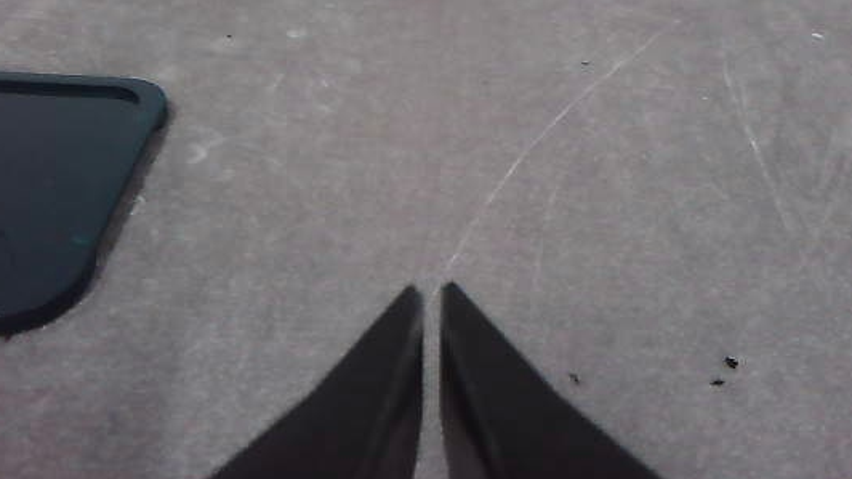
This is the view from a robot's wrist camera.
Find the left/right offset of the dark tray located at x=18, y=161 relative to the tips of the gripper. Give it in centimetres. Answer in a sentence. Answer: That's 17.9 centimeters left.
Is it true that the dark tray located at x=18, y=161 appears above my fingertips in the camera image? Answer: Yes.
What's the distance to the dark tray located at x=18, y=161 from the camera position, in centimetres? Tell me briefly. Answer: Somewhere near 31.7 centimeters.
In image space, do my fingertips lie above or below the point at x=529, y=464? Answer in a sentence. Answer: In the image, the fingertips are above the point at x=529, y=464.
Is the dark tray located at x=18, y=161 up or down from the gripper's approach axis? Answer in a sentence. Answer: It's down in the gripper's frame.
